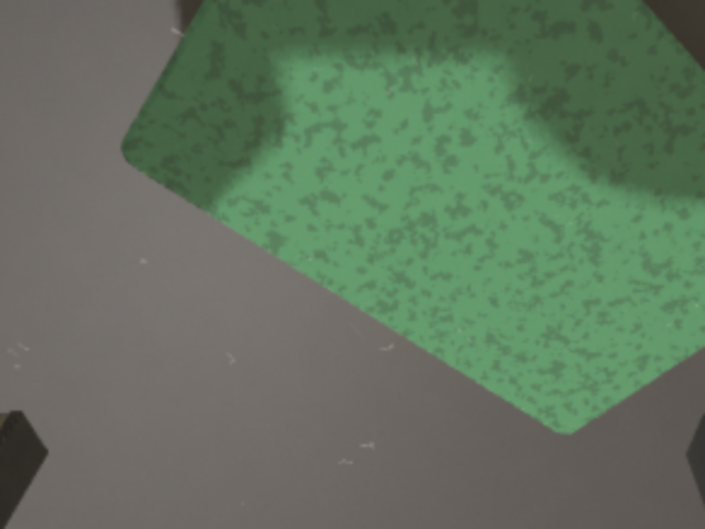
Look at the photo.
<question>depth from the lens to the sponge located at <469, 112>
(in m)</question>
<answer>Approx. 0.081 meters</answer>
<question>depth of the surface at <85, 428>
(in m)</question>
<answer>Approx. 0.182 meters</answer>
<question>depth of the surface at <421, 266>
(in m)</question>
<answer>Approx. 0.096 meters</answer>
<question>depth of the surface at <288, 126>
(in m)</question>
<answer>Approx. 0.086 meters</answer>
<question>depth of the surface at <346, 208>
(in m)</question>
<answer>Approx. 0.092 meters</answer>
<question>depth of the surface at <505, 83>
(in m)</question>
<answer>Approx. 0.078 meters</answer>
